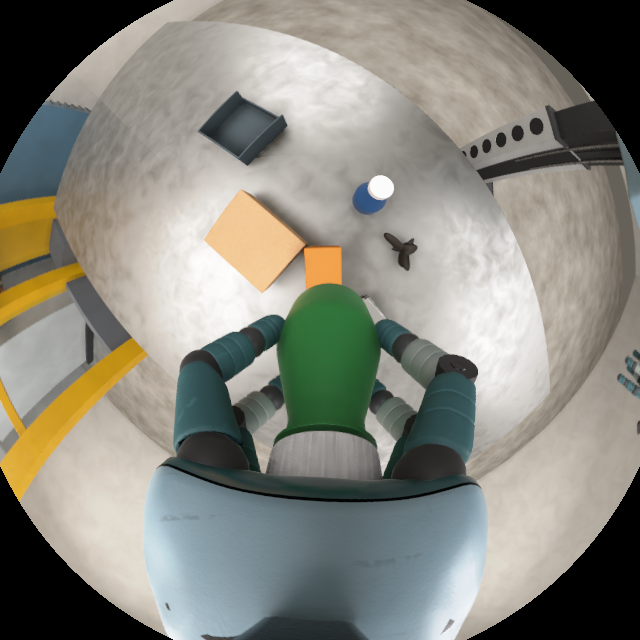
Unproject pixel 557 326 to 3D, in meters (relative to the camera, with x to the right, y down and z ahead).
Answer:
(2.480, 0.068, 1.199)

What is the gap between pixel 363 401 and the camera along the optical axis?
7.2 cm

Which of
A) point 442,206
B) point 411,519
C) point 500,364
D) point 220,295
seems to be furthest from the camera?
point 500,364

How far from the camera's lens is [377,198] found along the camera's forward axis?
0.25 metres

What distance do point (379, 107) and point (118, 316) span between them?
0.93 metres

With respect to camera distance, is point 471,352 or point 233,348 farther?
point 471,352

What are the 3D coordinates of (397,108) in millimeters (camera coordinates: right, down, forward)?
(162, -443, 263)

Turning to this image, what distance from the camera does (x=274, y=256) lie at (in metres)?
0.35

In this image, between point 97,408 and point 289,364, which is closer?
point 289,364

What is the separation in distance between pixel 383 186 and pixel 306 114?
0.27 m

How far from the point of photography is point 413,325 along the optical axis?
449 millimetres

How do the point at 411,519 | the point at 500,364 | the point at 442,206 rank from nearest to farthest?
the point at 411,519
the point at 442,206
the point at 500,364

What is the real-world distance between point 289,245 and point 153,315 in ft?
1.50

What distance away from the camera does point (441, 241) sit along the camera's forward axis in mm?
373

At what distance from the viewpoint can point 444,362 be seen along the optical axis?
7.0 centimetres

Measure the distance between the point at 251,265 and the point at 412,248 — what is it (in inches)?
11.79

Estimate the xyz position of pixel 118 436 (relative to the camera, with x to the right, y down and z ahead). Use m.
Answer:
(-3.024, 1.748, 1.787)

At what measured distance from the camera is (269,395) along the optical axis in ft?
0.36

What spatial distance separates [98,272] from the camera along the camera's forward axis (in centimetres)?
42.7

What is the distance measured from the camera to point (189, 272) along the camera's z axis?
424mm

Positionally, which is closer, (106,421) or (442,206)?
(442,206)

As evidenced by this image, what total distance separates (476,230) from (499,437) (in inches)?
37.87

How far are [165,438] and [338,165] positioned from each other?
346.5 centimetres
